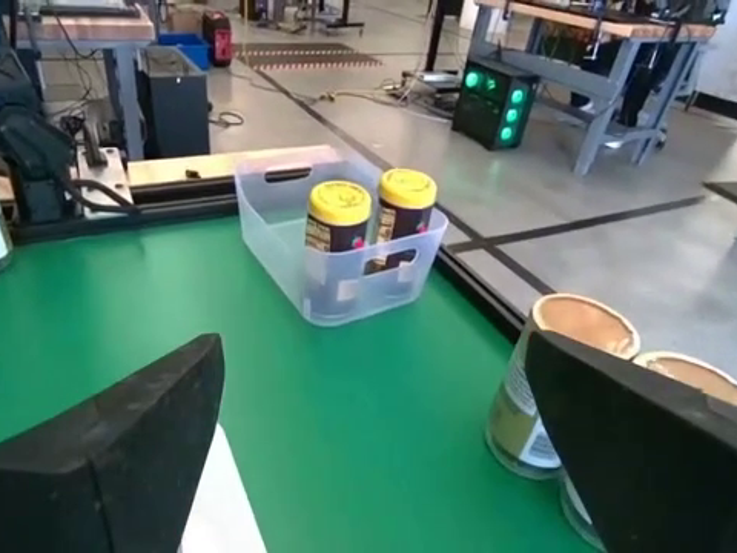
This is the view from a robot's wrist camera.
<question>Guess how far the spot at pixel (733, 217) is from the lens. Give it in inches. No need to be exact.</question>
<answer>113 inches</answer>
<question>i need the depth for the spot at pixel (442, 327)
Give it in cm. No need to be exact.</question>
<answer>45 centimeters</answer>
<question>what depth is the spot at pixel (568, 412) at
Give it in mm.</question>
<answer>94 millimeters</answer>
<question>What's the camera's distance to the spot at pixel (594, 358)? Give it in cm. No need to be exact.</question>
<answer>9 centimeters</answer>
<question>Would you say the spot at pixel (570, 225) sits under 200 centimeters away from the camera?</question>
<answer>nope</answer>
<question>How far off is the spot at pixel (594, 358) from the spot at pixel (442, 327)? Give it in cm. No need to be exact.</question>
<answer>36 centimeters</answer>
